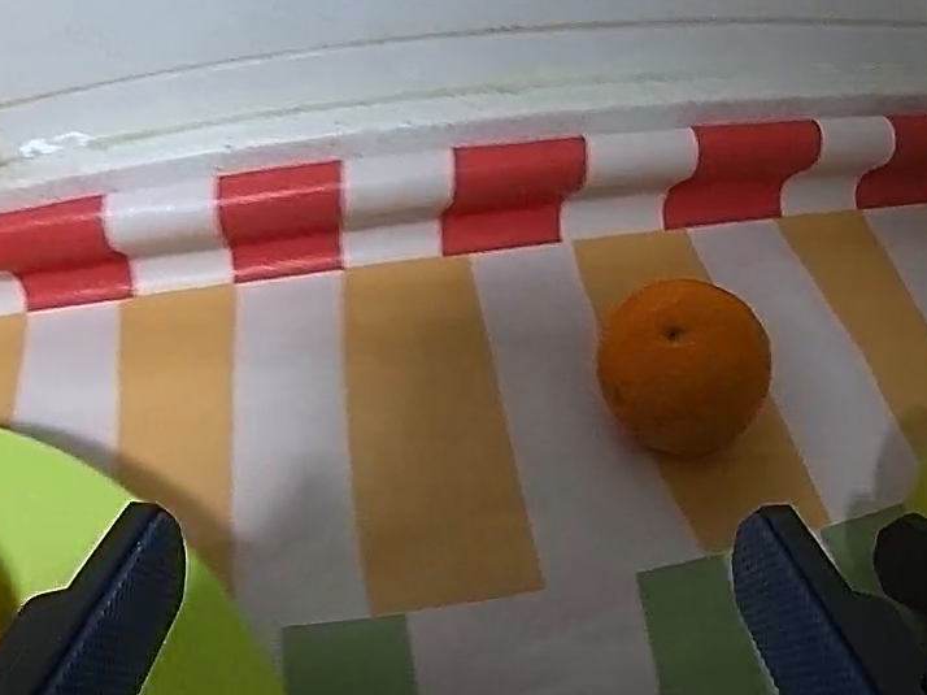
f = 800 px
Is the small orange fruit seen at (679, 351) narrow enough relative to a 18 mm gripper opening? No
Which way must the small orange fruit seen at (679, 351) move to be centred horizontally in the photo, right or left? Left
